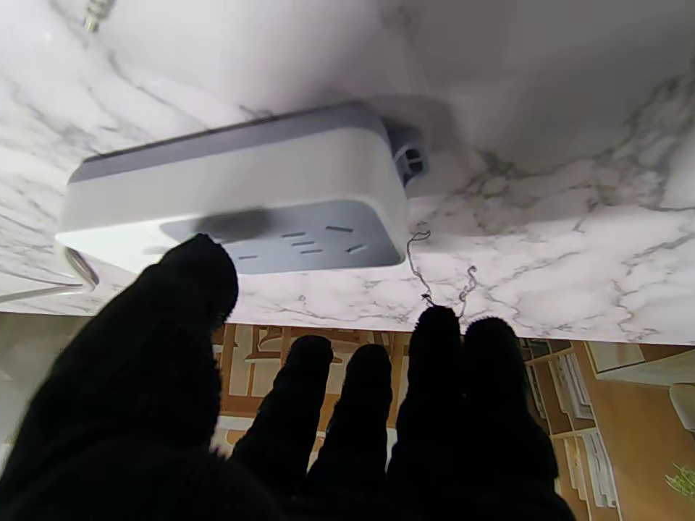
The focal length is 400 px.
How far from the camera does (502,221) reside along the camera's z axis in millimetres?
158

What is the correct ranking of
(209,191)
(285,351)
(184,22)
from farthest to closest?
(285,351)
(209,191)
(184,22)

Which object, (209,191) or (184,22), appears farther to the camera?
(209,191)

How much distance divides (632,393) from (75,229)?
77.7 centimetres

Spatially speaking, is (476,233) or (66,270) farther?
(66,270)

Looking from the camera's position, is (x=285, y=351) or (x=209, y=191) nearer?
(x=209, y=191)

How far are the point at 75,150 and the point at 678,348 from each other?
0.874 meters

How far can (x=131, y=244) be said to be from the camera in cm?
12.7

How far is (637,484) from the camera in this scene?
1.799 ft

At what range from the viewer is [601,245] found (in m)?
0.175

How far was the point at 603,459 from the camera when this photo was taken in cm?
56.4

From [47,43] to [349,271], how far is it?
6.55 inches

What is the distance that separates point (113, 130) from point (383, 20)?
85mm

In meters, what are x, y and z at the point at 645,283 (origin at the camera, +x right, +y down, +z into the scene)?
(0.157, 0.012, 0.215)

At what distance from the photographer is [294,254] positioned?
0.126 m

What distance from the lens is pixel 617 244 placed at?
0.565ft

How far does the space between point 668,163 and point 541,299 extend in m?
0.149

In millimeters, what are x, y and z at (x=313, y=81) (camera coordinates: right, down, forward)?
(-8, -43, 96)

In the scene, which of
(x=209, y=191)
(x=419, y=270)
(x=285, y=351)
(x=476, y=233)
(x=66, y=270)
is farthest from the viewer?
(x=285, y=351)

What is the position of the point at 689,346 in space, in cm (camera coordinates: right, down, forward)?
(57.7, 14.7, 68.3)

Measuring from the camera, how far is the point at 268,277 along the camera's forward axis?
247 mm

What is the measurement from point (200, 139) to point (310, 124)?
0.117 ft

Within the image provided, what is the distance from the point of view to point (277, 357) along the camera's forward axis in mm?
636
